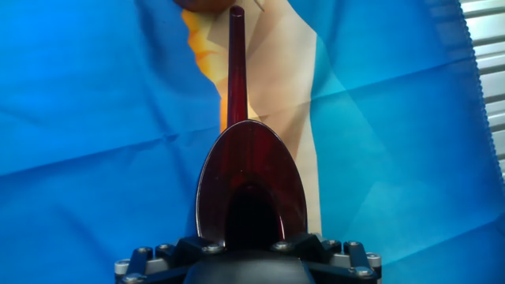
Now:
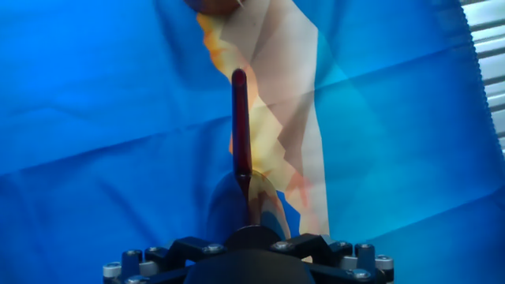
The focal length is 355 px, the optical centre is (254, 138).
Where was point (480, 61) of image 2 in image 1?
[481, 77]
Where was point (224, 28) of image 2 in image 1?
[212, 27]
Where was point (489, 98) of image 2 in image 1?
[490, 117]
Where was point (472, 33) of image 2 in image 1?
[474, 48]
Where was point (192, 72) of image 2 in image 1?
[174, 75]
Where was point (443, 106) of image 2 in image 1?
[444, 123]
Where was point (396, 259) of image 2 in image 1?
out of view
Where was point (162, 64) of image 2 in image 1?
[139, 65]
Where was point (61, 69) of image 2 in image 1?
[15, 65]
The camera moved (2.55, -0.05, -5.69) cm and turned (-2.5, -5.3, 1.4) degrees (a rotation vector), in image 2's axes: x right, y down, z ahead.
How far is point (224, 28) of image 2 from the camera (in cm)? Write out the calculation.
Same point in image 1: (212, 27)
Lens distortion: small
Without the rotation = (212, 27) rotated by (2.5, 5.3, -1.4) degrees = (242, 11)
Disparity in x = 242 - 224 = 18 px
Pixels from centre = 242 - 254 = -12 px
Depth = (focal length * move right - pixels from centre * move ahead) / disparity = (355 * 2.55 - (-12) * (-5.69)) / 18 = (905.25 - 68.28) / 18 = 836.97 / 18 = 46.5 cm
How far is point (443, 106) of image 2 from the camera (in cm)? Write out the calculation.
Same point in image 1: (444, 123)
Lens distortion: small
Without the rotation = (444, 123) rotated by (2.5, 5.3, -1.4) degrees = (489, 101)
Disparity in x = 489 - 443 = 46 px
Pixels from centre = 489 - 254 = 235 px
Depth = (focal length * move right - pixels from centre * move ahead) / disparity = (355 * 2.55 - 235 * (-5.69)) / 46 = (905.25 - (-1337.15)) / 46 = 2242.4 / 46 = 48.7 cm
